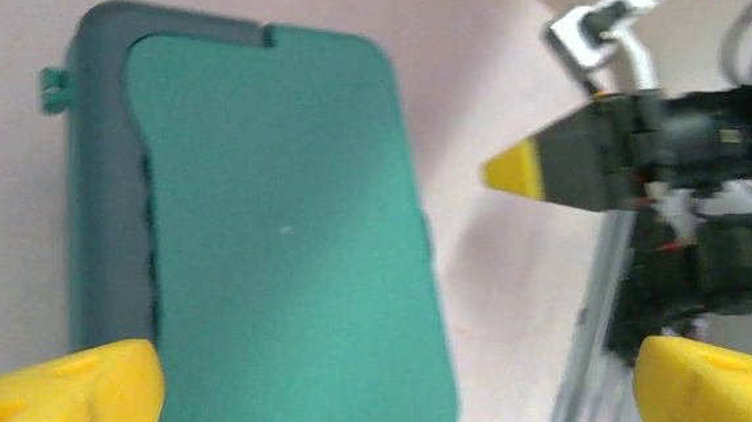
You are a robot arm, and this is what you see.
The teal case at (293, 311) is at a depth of 0.208 metres.
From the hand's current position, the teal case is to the left.
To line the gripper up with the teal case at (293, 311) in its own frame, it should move 0.041 metres to the left and 0.069 metres down.
